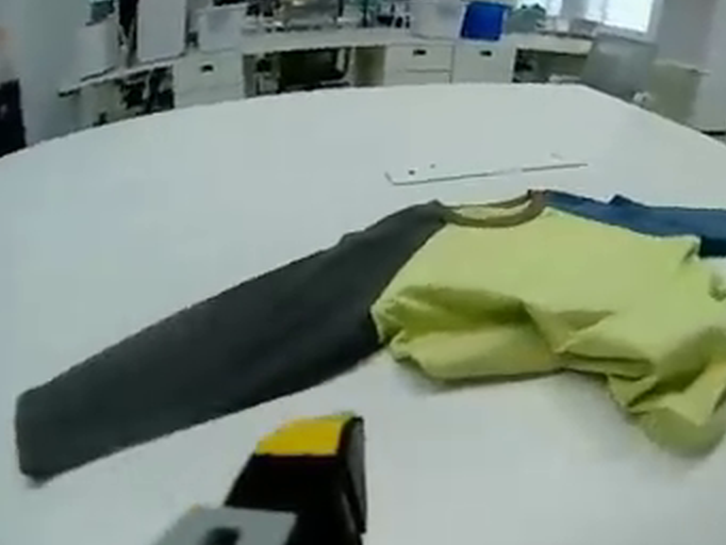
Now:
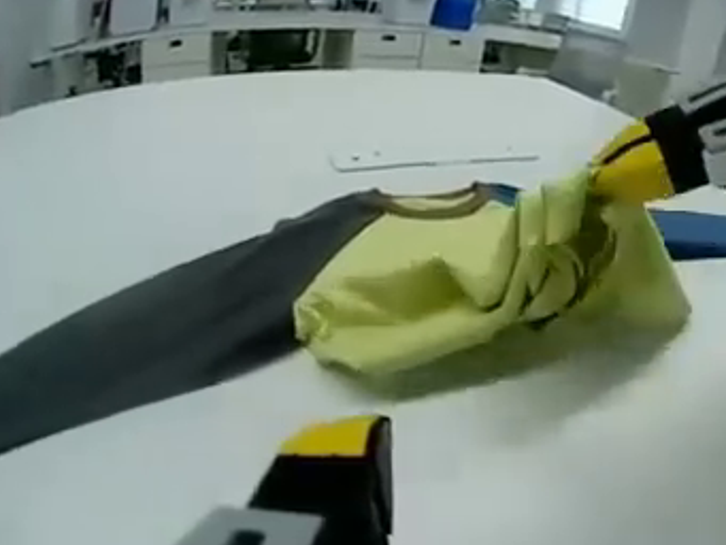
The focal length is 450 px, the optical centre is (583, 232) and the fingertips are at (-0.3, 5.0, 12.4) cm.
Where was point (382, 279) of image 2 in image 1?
[448, 287]
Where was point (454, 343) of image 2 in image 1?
[518, 345]
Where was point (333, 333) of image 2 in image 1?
[410, 336]
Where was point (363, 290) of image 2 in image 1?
[431, 297]
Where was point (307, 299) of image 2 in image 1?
[382, 304]
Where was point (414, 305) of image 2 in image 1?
[480, 310]
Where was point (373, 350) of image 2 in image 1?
[446, 353]
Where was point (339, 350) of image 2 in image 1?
[417, 352]
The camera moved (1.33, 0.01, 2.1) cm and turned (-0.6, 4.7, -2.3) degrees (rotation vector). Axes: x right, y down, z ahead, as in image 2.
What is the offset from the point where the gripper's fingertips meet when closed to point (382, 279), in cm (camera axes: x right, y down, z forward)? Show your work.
Match in image 1: (448, 287)
Lens distortion: too large to triangulate
Estimated depth ≈ 27.1 cm
Right of the camera ≈ -13.1 cm
Down from the camera ≈ 3.1 cm
From the fingertips = (right, down, depth) − fingertips = (-13.1, 3.1, 27.1) − (-0.3, 5.0, 12.4) = (-12.8, -1.9, 14.7) cm
Would closing now pinch that exact spot? no
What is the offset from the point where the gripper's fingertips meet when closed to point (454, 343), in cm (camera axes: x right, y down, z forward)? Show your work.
Match in image 1: (518, 345)
Lens distortion: too large to triangulate
Estimated depth ≈ 26.1 cm
Right of the camera ≈ -7.9 cm
Down from the camera ≈ 6.8 cm
From the fingertips = (right, down, depth) − fingertips = (-7.9, 6.8, 26.1) − (-0.3, 5.0, 12.4) = (-7.6, 1.8, 13.7) cm
Would closing now pinch that exact spot? no
